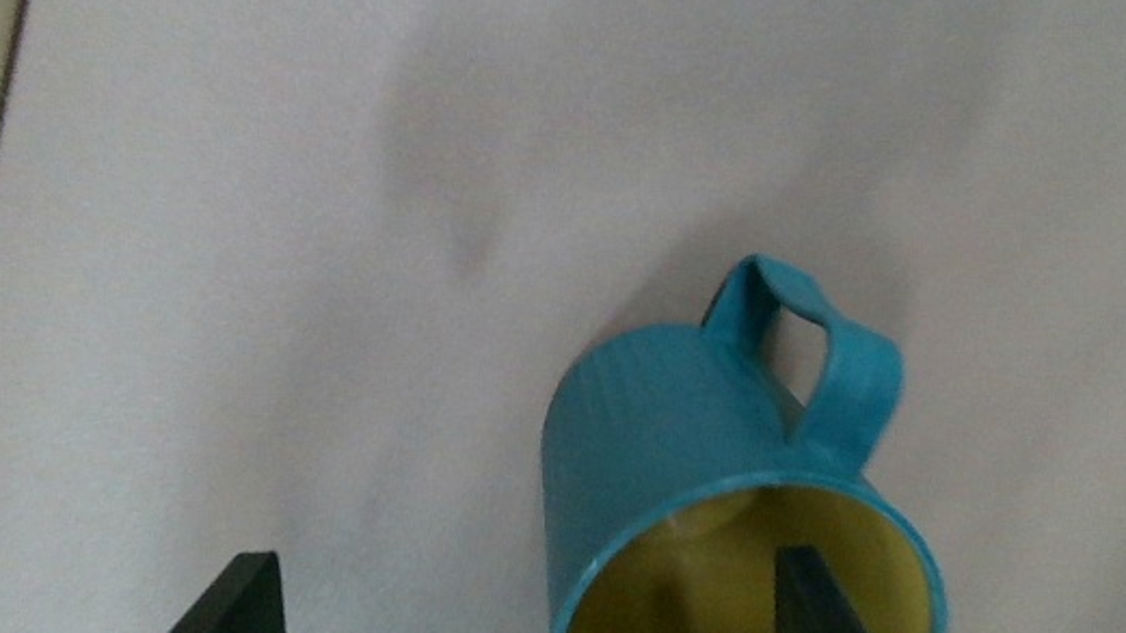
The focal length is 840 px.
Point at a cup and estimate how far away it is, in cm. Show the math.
Position in the image: (690, 467)
Edge pixels: (548, 550), (875, 488)
Size in the image = √((875 − 548)² + (550 − 488)²) = 333 px
Physical size ≈ 6.4 cm
Distance = focal length × physical size / size in the image = 840 × 6.4 / 333 = 16.1 cm
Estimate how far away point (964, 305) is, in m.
0.252
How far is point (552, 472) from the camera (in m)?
0.203
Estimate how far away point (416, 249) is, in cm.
23.1
